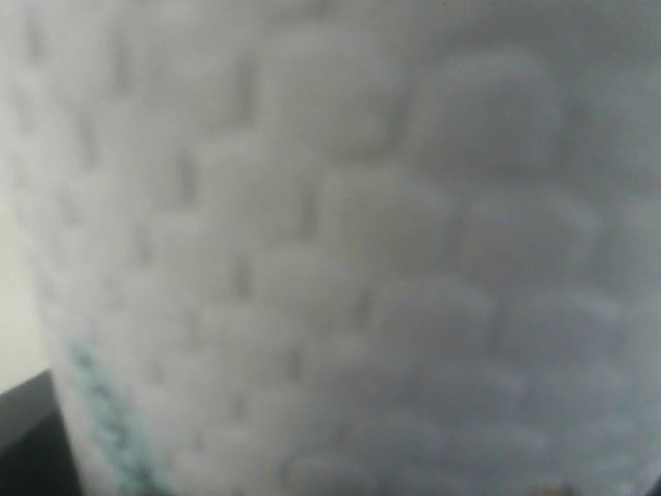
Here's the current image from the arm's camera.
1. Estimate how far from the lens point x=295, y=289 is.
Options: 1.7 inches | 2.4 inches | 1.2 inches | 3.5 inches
1.7 inches
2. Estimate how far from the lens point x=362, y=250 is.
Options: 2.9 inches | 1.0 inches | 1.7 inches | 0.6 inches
1.7 inches
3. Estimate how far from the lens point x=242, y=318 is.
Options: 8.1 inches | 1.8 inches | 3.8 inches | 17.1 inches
1.8 inches
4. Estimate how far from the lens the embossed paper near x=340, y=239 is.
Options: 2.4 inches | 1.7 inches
1.7 inches
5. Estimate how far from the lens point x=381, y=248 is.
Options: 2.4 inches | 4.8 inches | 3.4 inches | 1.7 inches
1.7 inches
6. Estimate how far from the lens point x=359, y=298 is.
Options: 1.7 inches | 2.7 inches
1.7 inches
